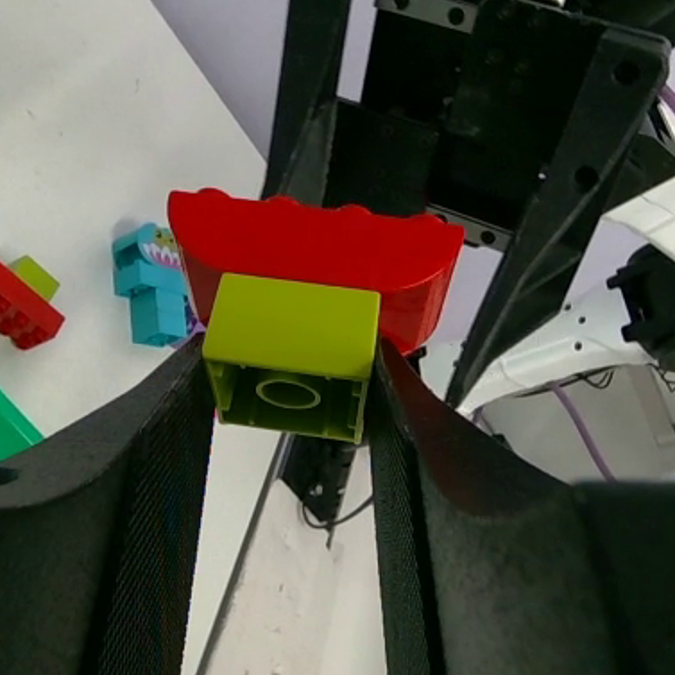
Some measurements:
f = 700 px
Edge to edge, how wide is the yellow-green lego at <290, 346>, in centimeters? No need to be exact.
3 centimeters wide.
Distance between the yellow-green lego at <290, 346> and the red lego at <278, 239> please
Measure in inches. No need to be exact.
Estimated: 1 inch.
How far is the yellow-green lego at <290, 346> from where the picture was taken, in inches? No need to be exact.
Maybe 5 inches.
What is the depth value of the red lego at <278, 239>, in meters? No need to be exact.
About 0.14 meters from the camera.
